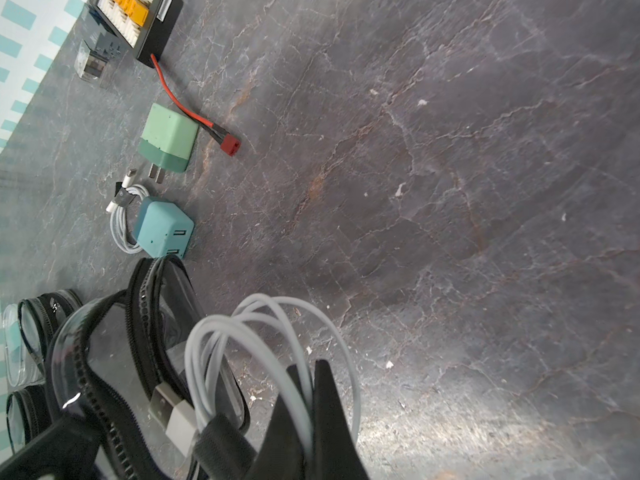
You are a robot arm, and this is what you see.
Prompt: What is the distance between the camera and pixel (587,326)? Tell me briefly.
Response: Pixel (587,326) has a depth from the camera of 12.6 centimetres.

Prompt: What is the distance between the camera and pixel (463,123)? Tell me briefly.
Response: Pixel (463,123) has a depth from the camera of 14.6 centimetres.

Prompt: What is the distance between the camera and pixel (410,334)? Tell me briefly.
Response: Pixel (410,334) has a depth from the camera of 15.7 centimetres.

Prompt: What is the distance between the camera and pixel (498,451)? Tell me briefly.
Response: Pixel (498,451) has a depth from the camera of 14.0 centimetres.

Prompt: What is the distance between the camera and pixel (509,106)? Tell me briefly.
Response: Pixel (509,106) has a depth from the camera of 13.7 centimetres.

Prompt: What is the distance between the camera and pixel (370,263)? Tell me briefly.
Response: Pixel (370,263) has a depth from the camera of 16.7 centimetres.

